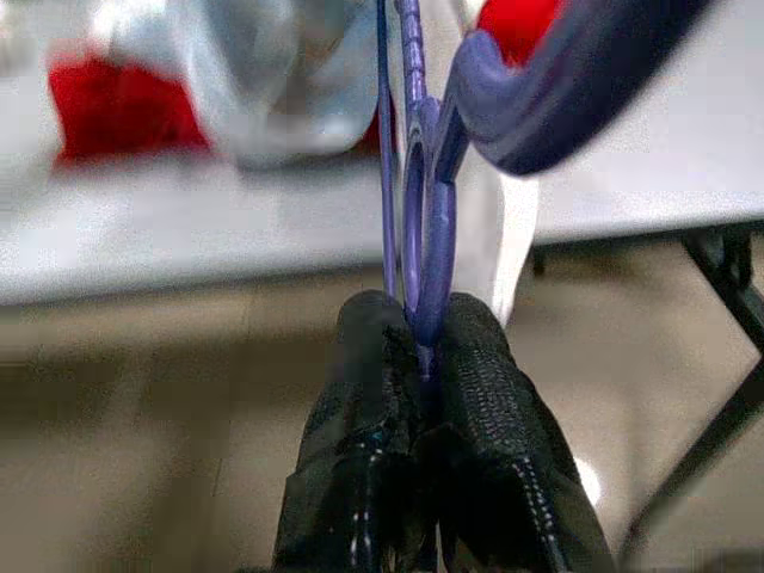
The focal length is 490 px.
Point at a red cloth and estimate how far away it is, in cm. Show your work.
Position in the image: (115, 108)
Opposite edges: (125, 66), (132, 153)
Size in pixels = √((132 − 125)² + (153 − 66)²) = 87 px
Real size ≈ 5.6 cm
Distance from the camera = focal length × real size / size in pixels = 490 × 5.6 / 87 = 31.5 cm
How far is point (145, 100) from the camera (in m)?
0.313
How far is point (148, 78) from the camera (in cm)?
31.4
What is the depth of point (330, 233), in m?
0.268
